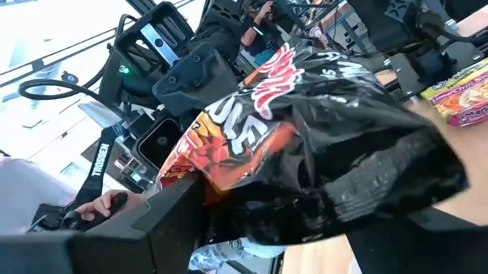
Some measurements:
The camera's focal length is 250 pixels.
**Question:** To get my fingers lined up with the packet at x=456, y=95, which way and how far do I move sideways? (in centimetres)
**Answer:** About 31.7 centimetres right, I think.

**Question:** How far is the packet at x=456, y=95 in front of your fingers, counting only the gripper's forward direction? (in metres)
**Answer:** Roughly 0.280 metres ahead of the tips.

